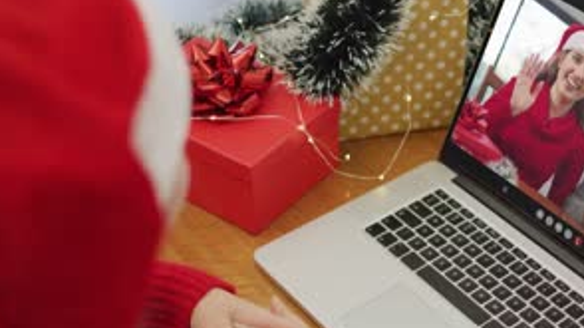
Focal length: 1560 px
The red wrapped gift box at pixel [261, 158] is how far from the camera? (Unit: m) approx. 1.65 metres
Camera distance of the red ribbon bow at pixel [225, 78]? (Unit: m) approx. 1.70 metres
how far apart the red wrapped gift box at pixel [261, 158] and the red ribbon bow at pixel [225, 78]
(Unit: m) approx. 0.11 metres
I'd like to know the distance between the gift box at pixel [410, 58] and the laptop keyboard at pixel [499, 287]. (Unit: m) approx. 0.31 metres
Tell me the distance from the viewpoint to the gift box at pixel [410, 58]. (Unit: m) approx. 1.79 metres
